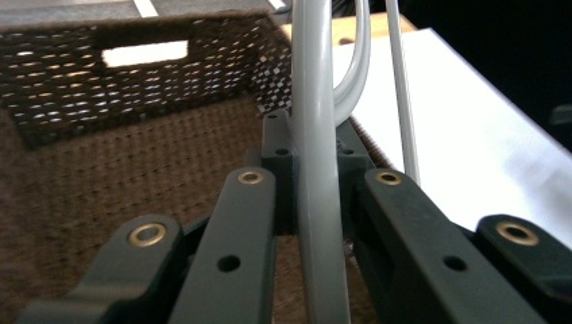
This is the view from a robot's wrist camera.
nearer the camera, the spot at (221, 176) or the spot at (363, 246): the spot at (363, 246)
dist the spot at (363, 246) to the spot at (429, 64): 64.4 cm
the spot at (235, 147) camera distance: 35.0 cm
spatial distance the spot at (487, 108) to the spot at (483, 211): 27.4 cm
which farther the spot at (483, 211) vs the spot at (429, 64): the spot at (429, 64)
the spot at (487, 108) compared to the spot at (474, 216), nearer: the spot at (474, 216)
